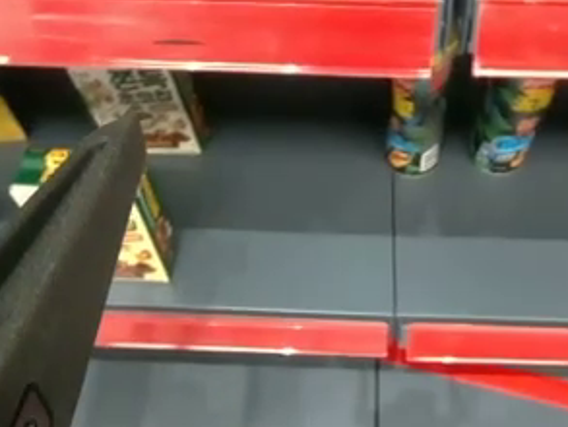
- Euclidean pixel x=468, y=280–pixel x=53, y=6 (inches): 18
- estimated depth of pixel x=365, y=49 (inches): 12
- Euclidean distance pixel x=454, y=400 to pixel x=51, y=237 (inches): 35
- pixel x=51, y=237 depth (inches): 4
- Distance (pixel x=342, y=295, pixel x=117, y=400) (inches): 18
